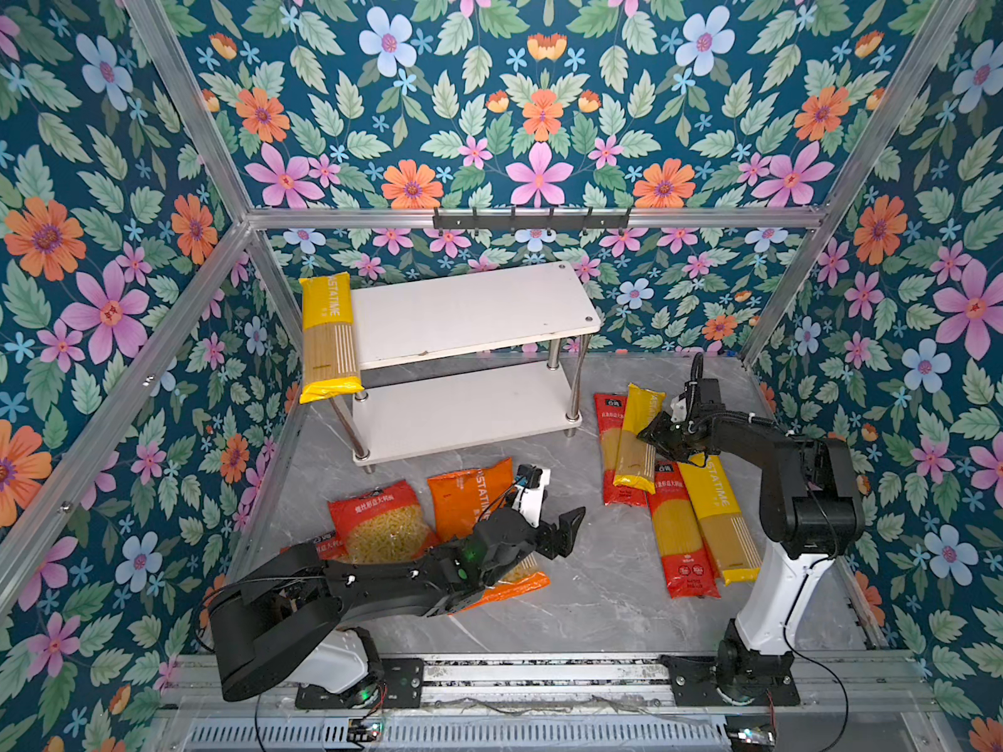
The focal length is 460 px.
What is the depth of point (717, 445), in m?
0.75
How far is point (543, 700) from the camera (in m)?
0.75
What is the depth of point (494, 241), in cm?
101.7
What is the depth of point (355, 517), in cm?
88.5
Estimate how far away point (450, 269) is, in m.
1.07
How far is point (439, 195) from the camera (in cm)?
92.9
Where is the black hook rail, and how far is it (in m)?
(475, 222), 0.933 m
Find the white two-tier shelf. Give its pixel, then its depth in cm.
(497, 354), 126.7 cm
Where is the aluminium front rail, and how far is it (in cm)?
(596, 681), 76.7 cm
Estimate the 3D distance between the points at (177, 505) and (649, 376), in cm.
105.0
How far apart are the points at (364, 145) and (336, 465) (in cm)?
65.6
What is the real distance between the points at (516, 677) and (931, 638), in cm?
68.1
